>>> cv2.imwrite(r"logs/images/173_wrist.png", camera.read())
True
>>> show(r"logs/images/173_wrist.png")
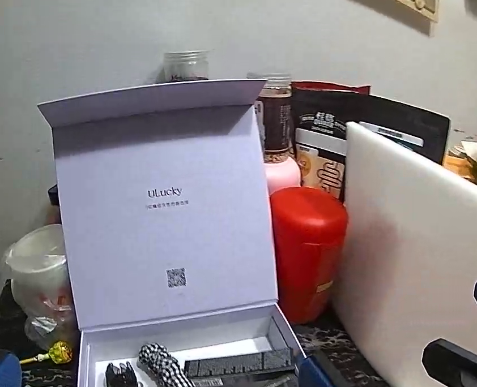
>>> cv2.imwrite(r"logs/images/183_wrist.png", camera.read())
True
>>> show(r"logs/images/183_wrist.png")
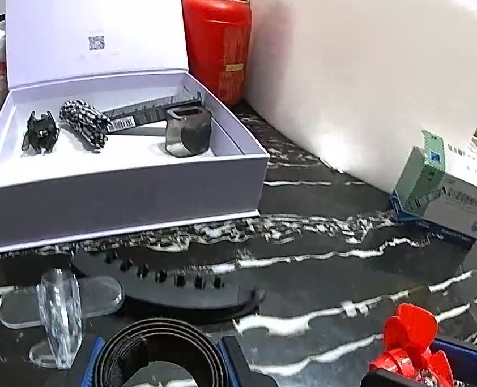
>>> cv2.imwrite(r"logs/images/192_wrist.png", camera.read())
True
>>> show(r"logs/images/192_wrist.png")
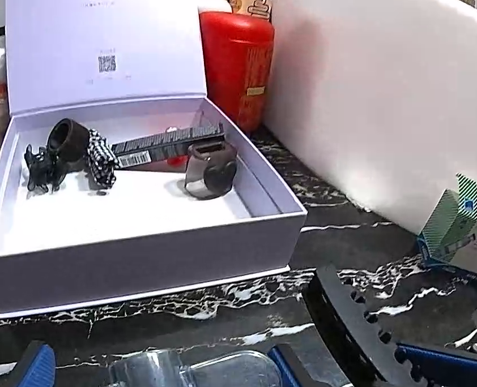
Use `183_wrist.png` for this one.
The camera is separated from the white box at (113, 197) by 23.7 cm.
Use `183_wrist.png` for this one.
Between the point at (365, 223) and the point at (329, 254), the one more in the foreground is the point at (329, 254).
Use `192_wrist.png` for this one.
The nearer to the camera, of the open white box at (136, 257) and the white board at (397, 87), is the open white box.
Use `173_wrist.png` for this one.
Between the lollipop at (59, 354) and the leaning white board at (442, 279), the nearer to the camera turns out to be the leaning white board.
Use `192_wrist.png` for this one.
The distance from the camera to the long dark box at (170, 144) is 33.8 cm.
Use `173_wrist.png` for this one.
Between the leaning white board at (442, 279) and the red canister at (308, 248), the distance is 15.1 cm.
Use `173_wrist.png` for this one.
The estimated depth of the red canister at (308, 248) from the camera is 37.3 cm.
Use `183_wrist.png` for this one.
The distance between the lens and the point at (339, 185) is 37.7 cm.
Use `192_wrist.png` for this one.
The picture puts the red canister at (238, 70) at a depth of 40.3 cm.
